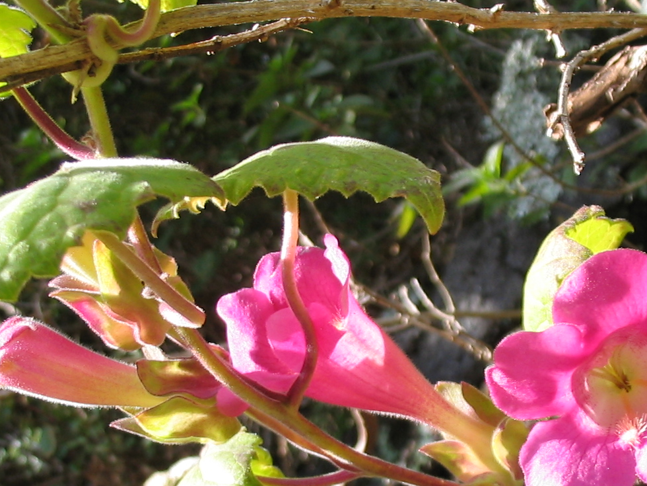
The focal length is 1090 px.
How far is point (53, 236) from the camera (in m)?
0.154
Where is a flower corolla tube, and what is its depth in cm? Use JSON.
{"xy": [626, 384], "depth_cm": 20.9}
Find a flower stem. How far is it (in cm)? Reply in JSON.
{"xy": [304, 426], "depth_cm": 21.4}
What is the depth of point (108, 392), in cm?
22.0
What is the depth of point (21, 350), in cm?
21.4
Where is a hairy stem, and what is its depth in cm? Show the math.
Position in the image: (296, 295)
Endpoints: (287, 190), (300, 405)
Span in pixels = √((300 - 287)² + (405 - 190)²) = 215 px
Real span ≈ 4.1 cm
Distance = focal length · real span / span in pixels = 1090 · 4.1 / 215 = 20.8 cm
